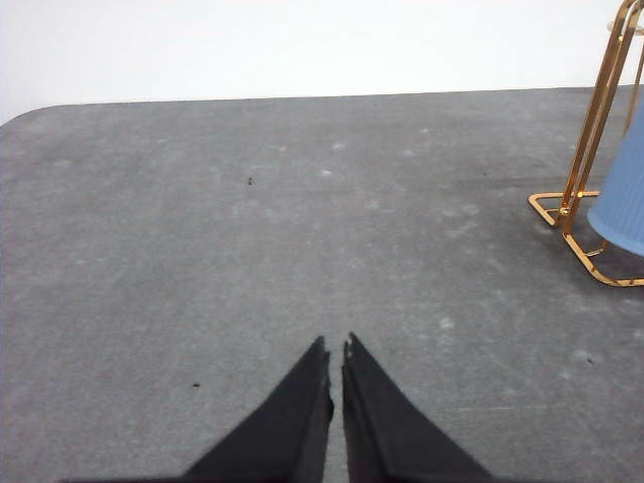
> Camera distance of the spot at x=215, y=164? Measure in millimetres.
506 millimetres.
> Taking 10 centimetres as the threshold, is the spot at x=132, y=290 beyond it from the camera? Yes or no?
Yes.
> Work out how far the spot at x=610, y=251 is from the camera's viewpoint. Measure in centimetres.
34.4 centimetres.
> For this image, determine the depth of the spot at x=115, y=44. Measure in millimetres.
670 millimetres.
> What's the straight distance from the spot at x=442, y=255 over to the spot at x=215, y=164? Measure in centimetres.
27.7 centimetres.
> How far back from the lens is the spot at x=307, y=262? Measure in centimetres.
34.9 centimetres.
